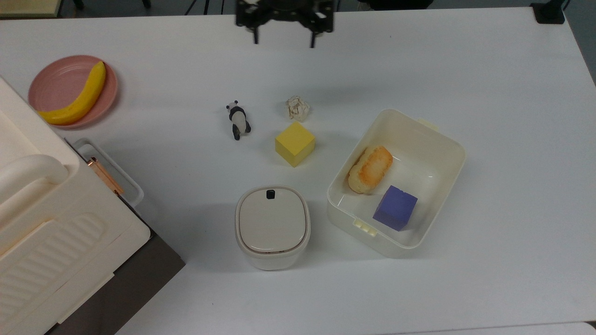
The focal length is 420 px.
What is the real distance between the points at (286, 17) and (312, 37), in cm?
6.1
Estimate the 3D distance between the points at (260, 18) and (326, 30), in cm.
10.3
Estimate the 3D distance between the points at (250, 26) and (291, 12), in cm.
8.0
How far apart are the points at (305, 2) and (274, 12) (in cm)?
5.1
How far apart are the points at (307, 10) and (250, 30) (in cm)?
10.7
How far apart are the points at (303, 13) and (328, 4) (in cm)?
3.9
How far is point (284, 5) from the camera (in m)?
0.559
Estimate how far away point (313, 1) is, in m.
0.596
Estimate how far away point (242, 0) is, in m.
0.590
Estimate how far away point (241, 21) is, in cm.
63.2
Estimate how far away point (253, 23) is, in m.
0.635
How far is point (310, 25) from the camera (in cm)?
62.5
